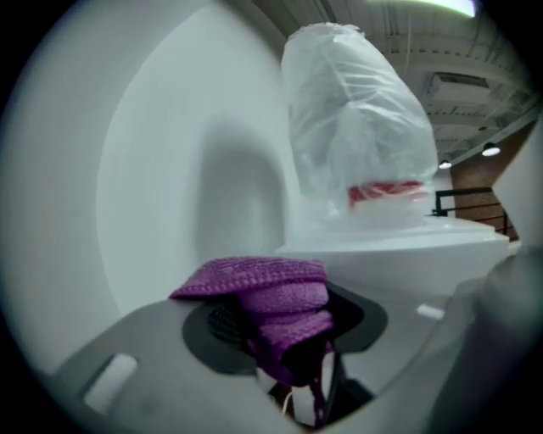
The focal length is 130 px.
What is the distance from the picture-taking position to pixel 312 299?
0.067m

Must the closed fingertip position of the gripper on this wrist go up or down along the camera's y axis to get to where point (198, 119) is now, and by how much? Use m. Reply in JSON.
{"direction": "up", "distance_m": 0.237}

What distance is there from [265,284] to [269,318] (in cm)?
2.3

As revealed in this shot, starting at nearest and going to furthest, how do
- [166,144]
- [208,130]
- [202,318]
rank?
[202,318] → [166,144] → [208,130]

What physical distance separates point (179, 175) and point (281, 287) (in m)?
0.210

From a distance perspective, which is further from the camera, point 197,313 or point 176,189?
point 176,189

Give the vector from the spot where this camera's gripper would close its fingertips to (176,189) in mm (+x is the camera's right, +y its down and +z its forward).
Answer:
(-157, -94, 54)

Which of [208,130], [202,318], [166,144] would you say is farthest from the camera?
[208,130]

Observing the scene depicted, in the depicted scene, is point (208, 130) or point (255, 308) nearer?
point (255, 308)

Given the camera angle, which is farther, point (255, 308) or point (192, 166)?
point (192, 166)

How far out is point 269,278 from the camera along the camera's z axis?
68 mm

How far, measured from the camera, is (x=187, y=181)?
0.177 m

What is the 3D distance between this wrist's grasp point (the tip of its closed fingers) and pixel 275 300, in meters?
0.046

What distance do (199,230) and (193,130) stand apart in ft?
0.591

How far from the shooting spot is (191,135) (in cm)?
17.9

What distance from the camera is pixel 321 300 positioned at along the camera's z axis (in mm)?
69

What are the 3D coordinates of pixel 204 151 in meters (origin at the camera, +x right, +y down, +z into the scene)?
(-0.129, -0.118, 0.200)

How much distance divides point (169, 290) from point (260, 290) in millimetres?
173

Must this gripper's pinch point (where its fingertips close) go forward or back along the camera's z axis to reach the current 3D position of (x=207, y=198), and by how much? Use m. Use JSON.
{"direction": "forward", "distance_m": 0.096}

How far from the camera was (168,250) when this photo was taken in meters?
0.148

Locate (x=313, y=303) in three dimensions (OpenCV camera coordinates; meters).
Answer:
(0.023, 0.052, 0.066)

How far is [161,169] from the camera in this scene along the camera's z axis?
0.145 meters

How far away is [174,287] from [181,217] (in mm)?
107

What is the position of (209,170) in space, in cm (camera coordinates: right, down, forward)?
(-11.9, -8.3, 21.0)

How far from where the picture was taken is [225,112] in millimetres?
234

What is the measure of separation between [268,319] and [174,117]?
29.9cm

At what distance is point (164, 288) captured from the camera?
0.438 feet
